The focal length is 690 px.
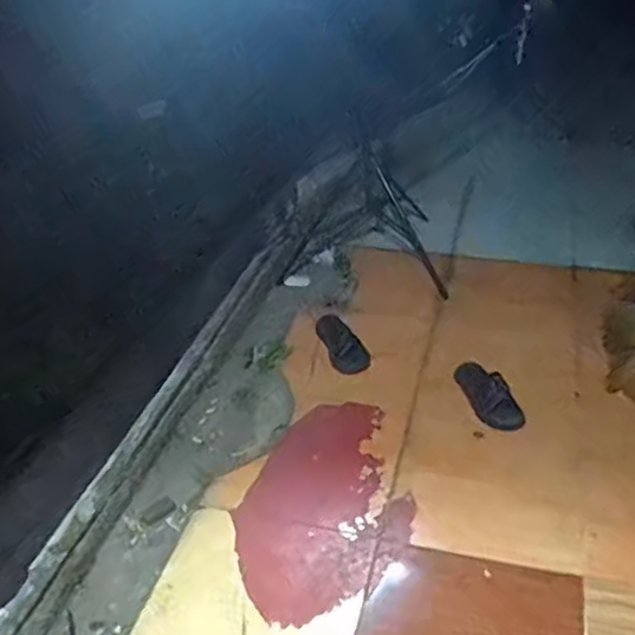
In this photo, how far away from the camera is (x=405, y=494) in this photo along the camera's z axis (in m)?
1.470

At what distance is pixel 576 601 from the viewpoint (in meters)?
1.239

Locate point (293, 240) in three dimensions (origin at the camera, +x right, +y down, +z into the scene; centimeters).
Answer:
(-7.5, -24.5, 222.4)

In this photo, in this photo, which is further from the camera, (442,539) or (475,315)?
(475,315)

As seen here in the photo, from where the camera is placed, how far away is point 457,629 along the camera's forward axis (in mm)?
1191

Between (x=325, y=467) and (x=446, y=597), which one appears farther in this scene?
(x=325, y=467)

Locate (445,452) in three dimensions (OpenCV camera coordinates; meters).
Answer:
(0.302, 0.318, 1.612)

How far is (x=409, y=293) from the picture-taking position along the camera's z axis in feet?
6.492

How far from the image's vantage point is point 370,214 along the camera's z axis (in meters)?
2.338

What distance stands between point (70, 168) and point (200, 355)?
0.558 m

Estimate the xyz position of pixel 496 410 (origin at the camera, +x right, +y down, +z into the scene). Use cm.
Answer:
(43.5, 22.7, 166.0)

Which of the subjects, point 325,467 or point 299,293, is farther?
point 299,293

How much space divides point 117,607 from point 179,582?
0.463 ft

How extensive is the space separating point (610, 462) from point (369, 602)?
2.129ft

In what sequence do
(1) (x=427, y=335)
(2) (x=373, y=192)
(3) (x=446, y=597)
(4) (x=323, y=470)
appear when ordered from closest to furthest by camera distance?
(3) (x=446, y=597) < (4) (x=323, y=470) < (1) (x=427, y=335) < (2) (x=373, y=192)

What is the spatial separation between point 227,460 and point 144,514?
21.1 cm

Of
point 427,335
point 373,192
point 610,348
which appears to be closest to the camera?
point 610,348

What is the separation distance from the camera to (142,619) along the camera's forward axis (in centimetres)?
126.0

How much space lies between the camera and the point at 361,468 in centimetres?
154.2

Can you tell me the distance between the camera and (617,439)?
1553 mm

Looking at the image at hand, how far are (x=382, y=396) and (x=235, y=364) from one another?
39.2cm

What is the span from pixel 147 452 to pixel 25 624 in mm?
430

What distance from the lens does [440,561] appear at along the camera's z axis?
1332mm
